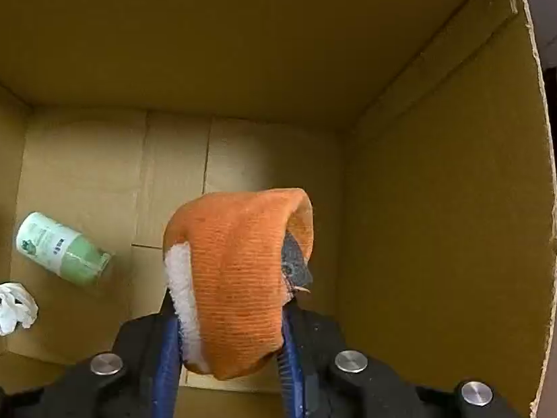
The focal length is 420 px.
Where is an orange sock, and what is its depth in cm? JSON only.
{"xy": [241, 257], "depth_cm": 9.4}
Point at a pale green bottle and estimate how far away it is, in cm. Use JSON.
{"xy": [62, 254], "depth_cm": 35.7}
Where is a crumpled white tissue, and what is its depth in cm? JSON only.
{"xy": [12, 309], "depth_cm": 36.7}
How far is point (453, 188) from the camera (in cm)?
18.5
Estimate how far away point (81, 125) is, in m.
0.406
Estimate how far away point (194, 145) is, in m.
0.404
